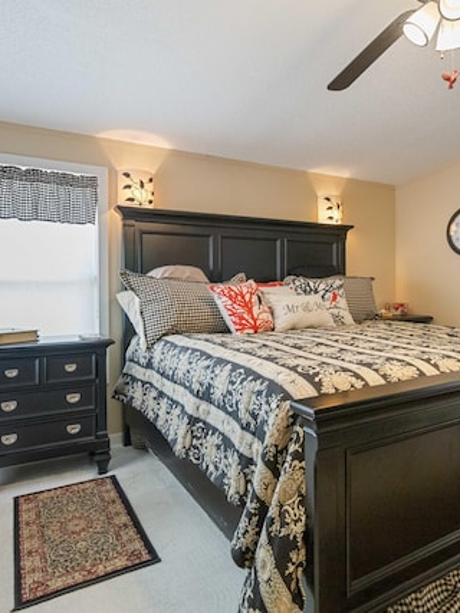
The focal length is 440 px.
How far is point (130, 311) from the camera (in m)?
2.965
